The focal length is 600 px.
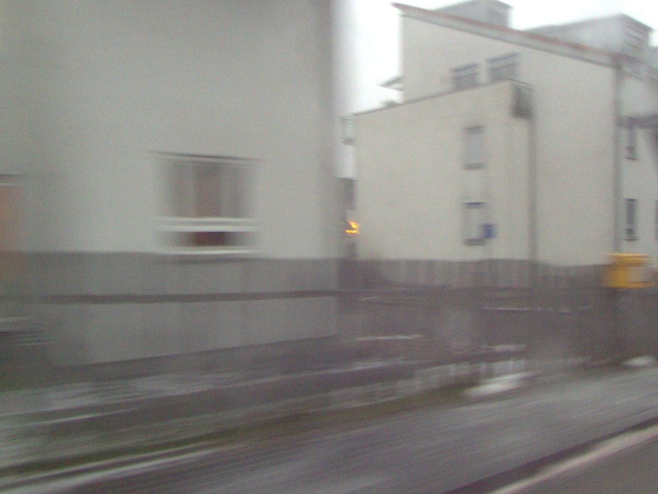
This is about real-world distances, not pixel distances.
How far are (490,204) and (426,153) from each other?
12.4ft

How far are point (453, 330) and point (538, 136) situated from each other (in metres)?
17.8

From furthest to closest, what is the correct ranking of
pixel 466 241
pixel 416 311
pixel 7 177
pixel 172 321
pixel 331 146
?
pixel 466 241
pixel 7 177
pixel 331 146
pixel 416 311
pixel 172 321

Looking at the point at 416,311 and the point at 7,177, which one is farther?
the point at 7,177

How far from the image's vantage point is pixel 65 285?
153 inches

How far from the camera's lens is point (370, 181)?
2697 centimetres

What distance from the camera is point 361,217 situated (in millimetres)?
27487

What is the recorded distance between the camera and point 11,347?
12.0 feet

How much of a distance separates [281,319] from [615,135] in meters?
18.3

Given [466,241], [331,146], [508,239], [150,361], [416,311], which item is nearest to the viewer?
[416,311]

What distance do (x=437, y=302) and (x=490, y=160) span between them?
17.1m

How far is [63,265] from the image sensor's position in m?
3.86

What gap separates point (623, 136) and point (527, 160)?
336 centimetres

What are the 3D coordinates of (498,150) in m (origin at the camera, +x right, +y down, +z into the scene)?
(6.14, -3.33, 21.45)

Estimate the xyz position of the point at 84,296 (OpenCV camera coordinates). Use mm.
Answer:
(-1518, 296, 3929)

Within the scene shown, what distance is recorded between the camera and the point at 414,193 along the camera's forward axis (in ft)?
81.5

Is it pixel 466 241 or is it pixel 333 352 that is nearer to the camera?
pixel 333 352

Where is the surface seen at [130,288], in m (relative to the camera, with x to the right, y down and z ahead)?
(-1.29, 0.26, 4.08)

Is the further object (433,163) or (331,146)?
(433,163)

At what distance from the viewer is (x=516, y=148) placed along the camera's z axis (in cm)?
2127

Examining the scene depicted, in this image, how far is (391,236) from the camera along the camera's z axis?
26020mm

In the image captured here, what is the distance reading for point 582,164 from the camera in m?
20.4

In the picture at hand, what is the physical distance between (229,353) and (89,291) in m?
3.41
